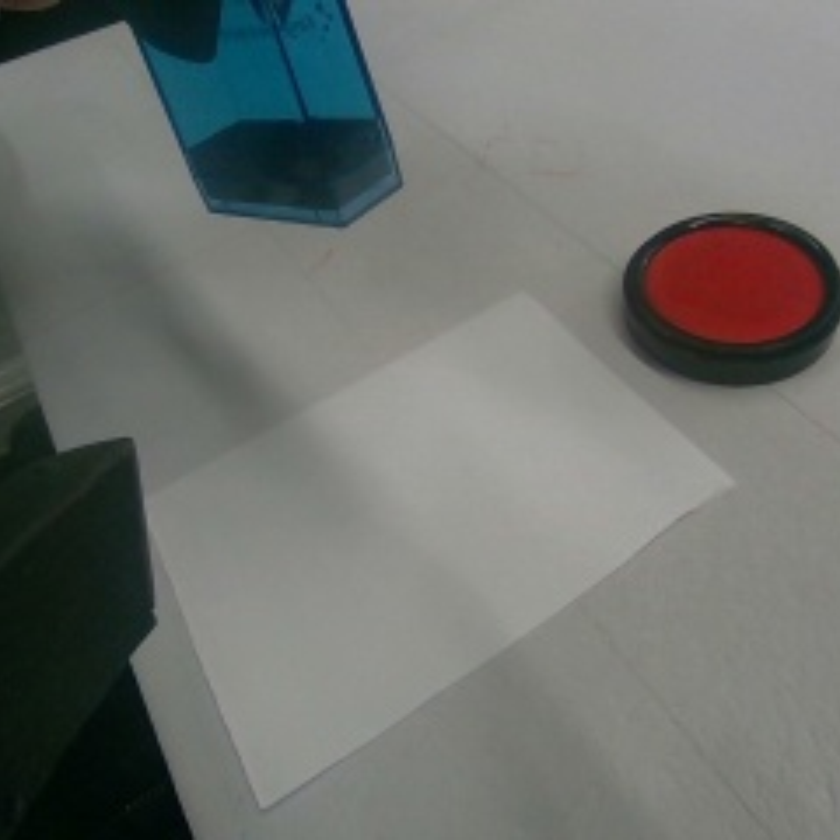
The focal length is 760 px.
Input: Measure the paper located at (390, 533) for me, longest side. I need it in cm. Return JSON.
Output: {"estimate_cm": 14.7}
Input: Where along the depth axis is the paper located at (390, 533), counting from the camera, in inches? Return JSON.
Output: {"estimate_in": 8.7}
